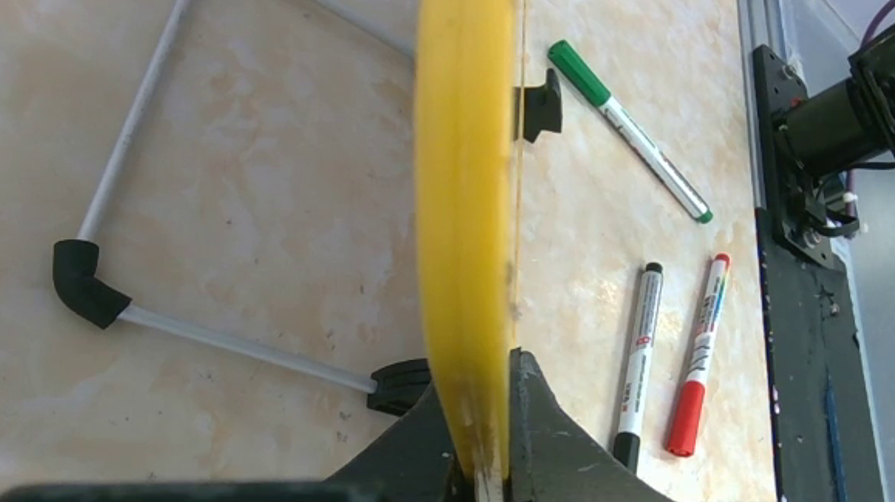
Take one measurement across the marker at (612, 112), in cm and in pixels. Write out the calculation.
Real span: about 14.3 cm
Edges: (553, 44), (707, 222)
Span in pixels = sqrt((707 - 553)^2 + (222 - 44)^2) = 235 px
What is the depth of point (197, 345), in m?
0.201
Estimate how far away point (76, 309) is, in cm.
18.1
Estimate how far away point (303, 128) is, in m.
0.250
